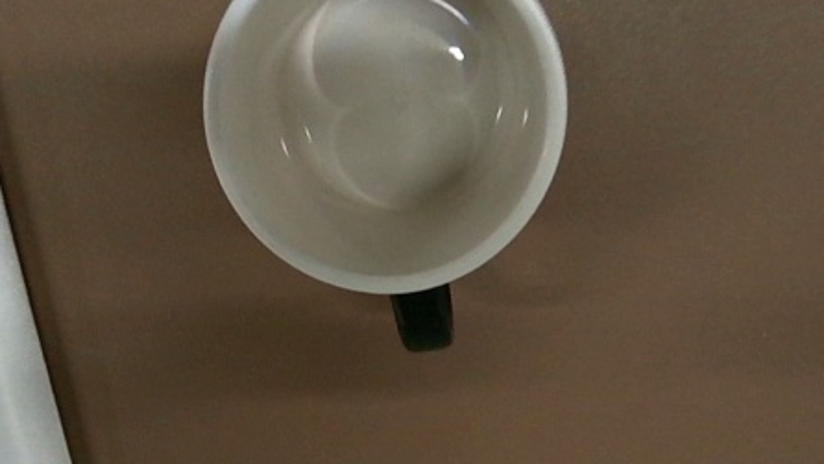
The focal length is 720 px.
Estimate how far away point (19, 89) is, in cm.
28.2
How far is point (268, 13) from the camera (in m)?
0.22
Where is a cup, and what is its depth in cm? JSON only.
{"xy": [387, 104], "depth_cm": 26.7}
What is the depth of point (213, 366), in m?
0.32
